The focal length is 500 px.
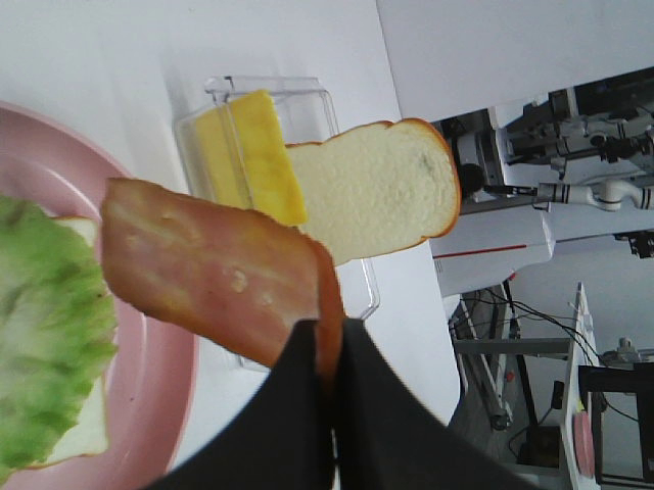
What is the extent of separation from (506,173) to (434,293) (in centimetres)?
277.2

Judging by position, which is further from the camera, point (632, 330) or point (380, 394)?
point (632, 330)

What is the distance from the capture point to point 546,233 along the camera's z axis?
6.446ft

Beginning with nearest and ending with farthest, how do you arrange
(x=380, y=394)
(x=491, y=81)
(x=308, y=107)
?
(x=380, y=394) < (x=308, y=107) < (x=491, y=81)

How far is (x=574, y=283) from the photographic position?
3424mm

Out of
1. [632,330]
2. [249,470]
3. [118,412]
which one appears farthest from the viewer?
[632,330]

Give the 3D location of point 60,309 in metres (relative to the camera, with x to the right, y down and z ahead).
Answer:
(-0.112, 0.037, 0.215)

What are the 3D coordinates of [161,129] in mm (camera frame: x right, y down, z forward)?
(-103, -59, 318)

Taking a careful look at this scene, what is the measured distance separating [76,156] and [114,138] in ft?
0.181

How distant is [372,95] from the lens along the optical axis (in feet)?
1.975

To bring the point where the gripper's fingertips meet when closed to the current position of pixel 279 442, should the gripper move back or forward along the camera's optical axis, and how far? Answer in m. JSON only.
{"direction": "back", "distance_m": 0.051}

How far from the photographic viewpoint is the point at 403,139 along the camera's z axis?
37.4 cm

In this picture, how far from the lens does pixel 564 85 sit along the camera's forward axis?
58.9cm

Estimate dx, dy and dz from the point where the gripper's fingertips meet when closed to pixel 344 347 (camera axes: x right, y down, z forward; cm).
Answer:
(0.4, -0.7, -2.0)

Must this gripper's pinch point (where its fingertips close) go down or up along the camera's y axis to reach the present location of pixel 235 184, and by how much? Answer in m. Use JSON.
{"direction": "up", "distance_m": 0.055}

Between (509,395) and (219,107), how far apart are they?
386.0 centimetres

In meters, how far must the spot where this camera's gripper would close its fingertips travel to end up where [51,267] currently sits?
0.147

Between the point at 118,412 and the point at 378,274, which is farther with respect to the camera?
the point at 378,274

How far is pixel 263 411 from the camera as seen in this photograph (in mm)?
79

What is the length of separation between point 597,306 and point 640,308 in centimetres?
24.4

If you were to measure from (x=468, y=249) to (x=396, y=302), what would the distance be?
1.616m

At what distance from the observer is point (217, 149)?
310 millimetres

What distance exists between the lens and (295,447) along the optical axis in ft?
0.225

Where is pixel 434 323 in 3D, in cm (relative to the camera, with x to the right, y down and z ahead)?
(14.7, 13.5, 67.9)

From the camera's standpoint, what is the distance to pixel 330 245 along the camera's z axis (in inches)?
15.88

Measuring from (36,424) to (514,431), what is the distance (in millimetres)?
4084

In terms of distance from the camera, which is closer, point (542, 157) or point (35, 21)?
point (35, 21)
